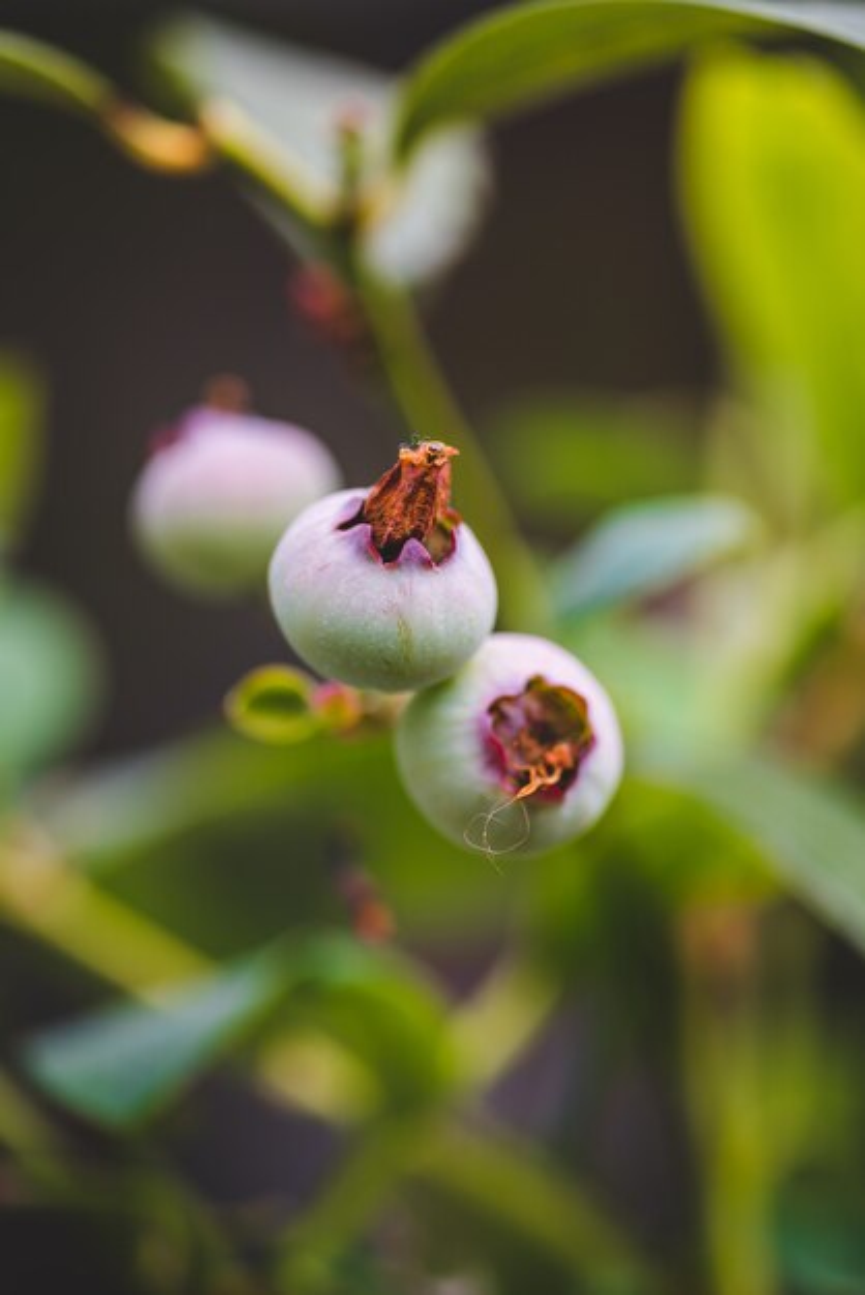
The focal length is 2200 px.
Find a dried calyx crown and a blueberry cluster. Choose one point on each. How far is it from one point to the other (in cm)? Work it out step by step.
Dried calyx crown: at (539, 739), depth: about 11.2 cm
Blueberry cluster: at (390, 619), depth: about 10.8 cm
Difference across the image: about 1.0 cm
Depth difference = 11.2 - 10.8 = 0.4 cm
Straight-line distance = sqrt(difference across the image^2 + depth difference^2) = sqrt(1.0^2 + 0.4^2) = 1.1 cm
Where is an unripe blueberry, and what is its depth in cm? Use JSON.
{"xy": [385, 580], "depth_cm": 10.8}
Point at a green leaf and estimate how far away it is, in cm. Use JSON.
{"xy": [230, 1018], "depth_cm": 14.1}
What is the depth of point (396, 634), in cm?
10.8
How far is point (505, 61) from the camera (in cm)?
13.7
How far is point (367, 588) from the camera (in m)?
0.108
